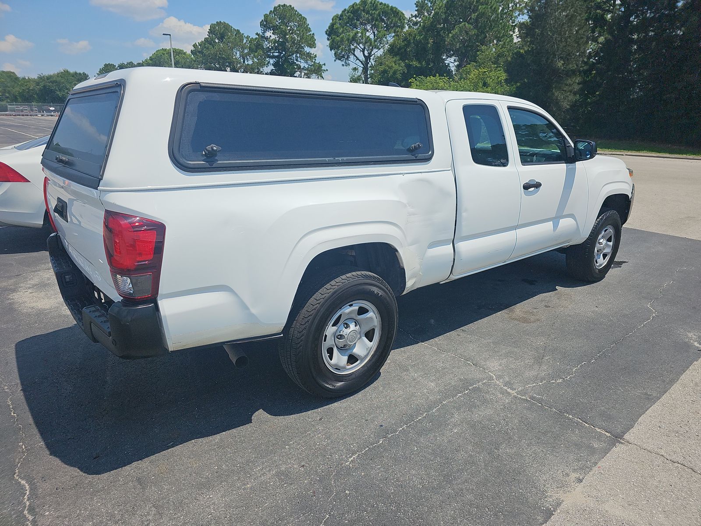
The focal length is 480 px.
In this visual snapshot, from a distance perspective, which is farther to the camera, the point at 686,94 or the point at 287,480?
the point at 686,94

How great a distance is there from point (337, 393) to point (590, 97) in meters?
35.1

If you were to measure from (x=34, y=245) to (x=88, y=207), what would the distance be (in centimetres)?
521

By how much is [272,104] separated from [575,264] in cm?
408

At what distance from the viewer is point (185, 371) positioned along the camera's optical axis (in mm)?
3594

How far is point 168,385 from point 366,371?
1408mm

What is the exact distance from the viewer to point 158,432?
2.91 m

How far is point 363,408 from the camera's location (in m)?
3.20

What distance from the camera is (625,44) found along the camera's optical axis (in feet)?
94.4

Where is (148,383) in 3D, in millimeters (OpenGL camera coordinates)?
(-1447, -861, -3438)

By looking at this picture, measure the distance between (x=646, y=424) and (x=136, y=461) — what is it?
3.07 meters

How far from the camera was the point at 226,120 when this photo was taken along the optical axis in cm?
263

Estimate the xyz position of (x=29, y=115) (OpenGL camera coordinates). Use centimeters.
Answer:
(-4387, 2013, -6556)

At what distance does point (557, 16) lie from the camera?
3081cm

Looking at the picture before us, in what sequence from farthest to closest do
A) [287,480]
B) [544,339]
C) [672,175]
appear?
[672,175] > [544,339] > [287,480]

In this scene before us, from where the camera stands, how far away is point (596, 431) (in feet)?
9.67

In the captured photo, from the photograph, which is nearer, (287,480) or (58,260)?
(287,480)

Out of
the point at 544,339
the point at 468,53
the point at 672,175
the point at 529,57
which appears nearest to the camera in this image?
the point at 544,339

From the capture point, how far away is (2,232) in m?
7.57

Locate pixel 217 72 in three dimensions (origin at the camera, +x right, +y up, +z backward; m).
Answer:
(-0.72, 1.03, -2.62)

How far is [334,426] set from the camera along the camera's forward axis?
3.00m

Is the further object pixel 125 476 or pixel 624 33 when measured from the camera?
pixel 624 33

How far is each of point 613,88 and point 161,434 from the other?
113 ft
